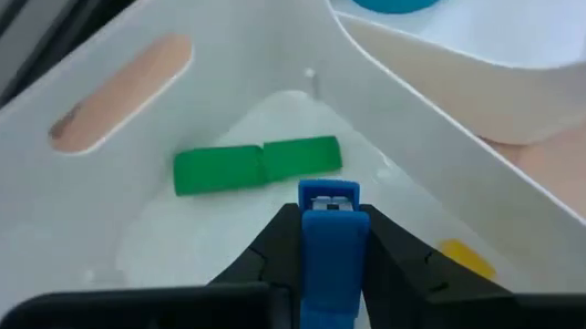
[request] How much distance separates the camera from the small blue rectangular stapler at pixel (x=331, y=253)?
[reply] ~3.5 inches
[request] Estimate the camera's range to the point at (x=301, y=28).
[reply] ~5.1 inches
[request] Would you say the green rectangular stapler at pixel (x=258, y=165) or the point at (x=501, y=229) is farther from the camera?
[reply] the green rectangular stapler at pixel (x=258, y=165)
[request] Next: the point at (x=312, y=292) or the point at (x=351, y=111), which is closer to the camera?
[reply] the point at (x=312, y=292)
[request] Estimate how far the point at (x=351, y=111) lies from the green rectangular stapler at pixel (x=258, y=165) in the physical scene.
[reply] ~1.8 inches
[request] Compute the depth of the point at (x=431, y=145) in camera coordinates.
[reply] ~4.9 inches
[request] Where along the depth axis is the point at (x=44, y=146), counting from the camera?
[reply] ~4.6 inches
